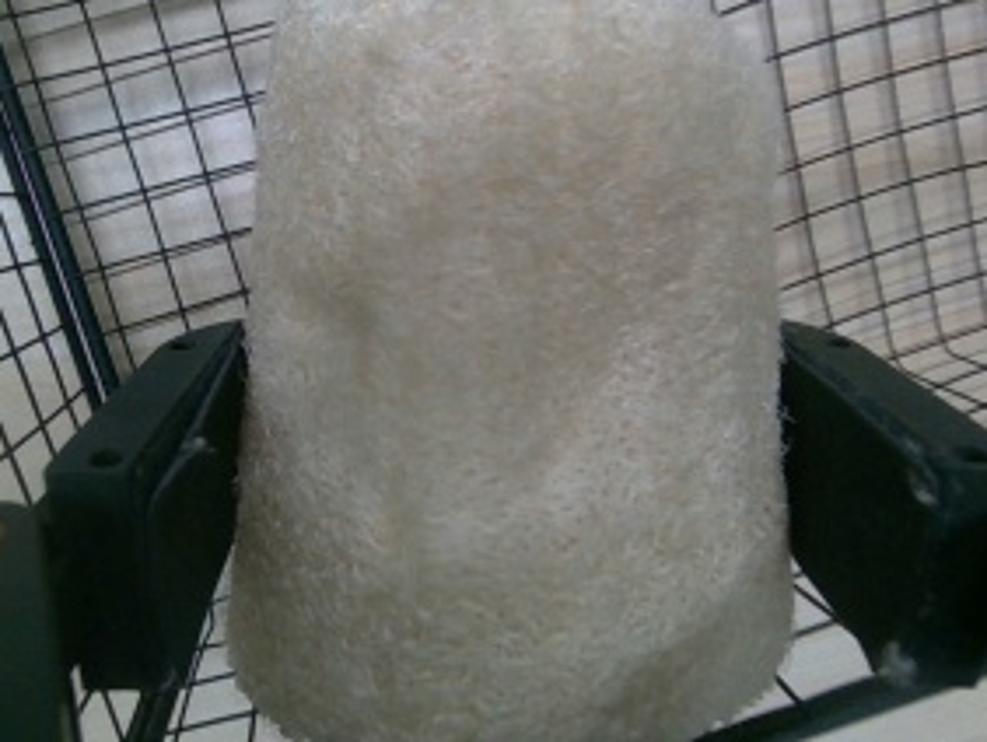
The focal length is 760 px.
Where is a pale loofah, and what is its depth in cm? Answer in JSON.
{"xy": [512, 568], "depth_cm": 7.1}
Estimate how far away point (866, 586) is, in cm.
7.2
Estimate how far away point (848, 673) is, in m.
0.197
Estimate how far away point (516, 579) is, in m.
0.071
